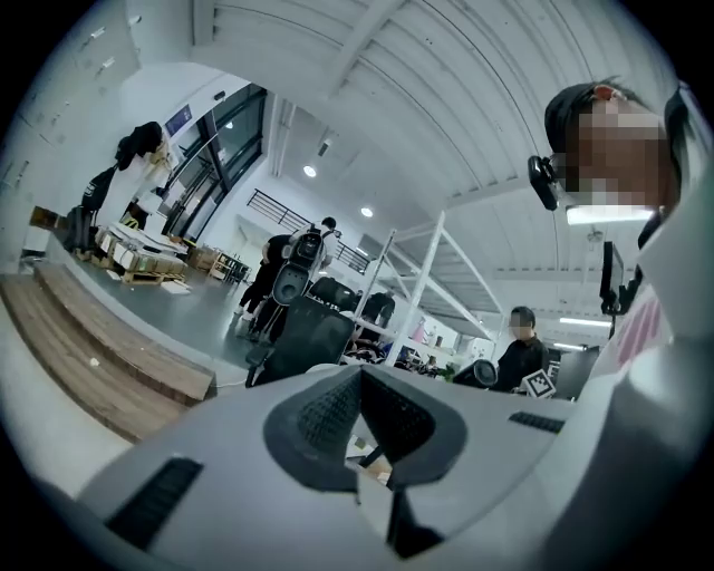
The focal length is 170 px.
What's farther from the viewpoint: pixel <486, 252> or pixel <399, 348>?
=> pixel <486, 252>
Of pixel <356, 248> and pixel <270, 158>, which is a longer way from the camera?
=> pixel <356, 248>
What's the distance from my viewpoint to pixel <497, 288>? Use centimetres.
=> 306
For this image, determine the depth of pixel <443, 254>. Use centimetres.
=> 142
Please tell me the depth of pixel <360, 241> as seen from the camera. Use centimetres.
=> 748
